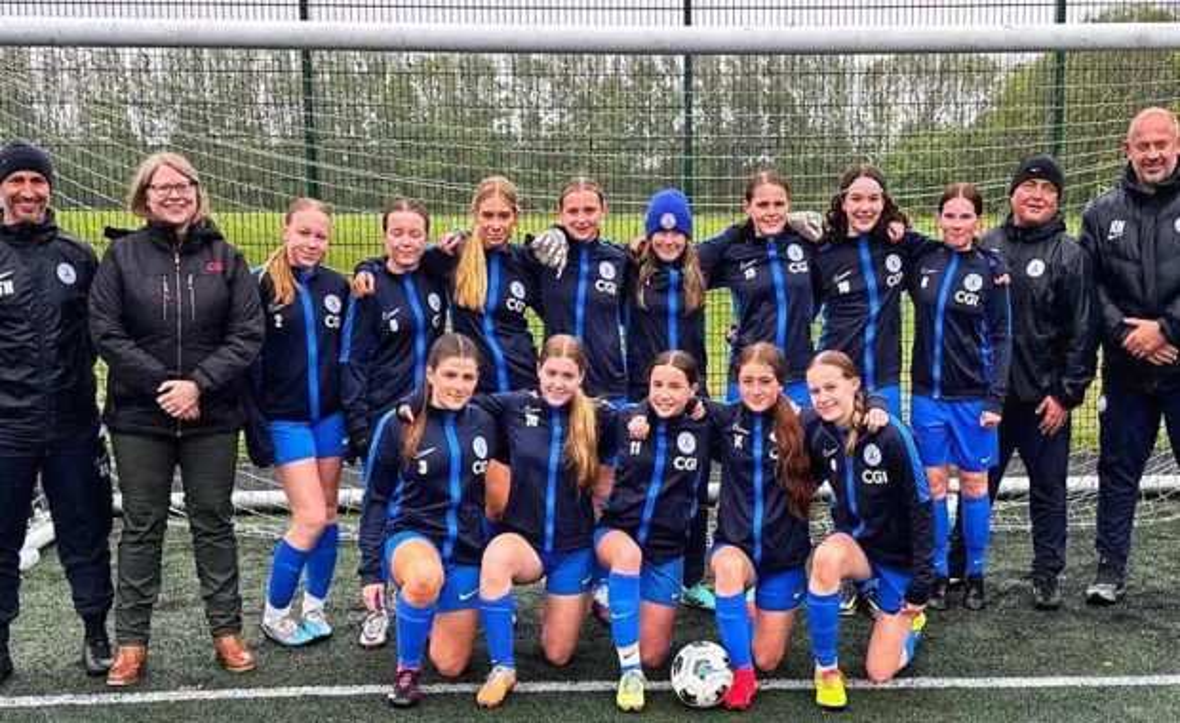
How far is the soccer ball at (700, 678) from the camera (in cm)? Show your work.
Endpoints: (701, 640), (701, 708)
Physical size ≈ 23.4 cm
Size in pixels = 708 − 640 = 68 px
Focal length ≈ 1110 px
Depth = focal length × physical size / size in pixels = 1110 × 23.4 / 68 = 382.0 cm
